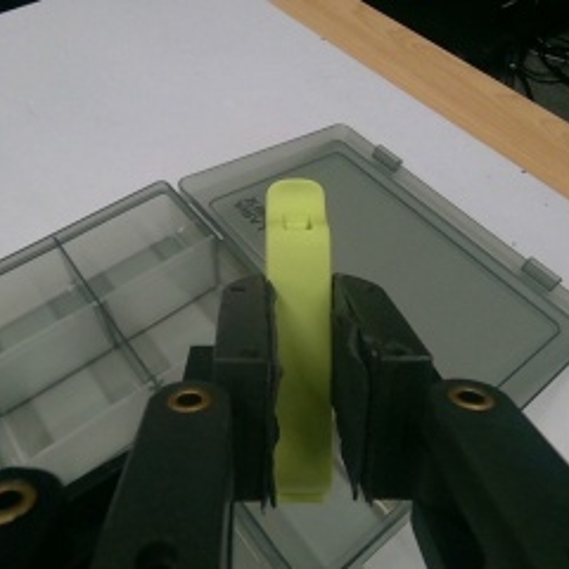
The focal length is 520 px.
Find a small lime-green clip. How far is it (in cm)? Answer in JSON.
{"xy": [297, 231], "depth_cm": 8.8}
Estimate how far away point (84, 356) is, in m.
0.25
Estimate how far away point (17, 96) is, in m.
0.38
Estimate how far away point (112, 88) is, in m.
0.39
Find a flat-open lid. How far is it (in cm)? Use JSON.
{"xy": [503, 325], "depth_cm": 26.3}
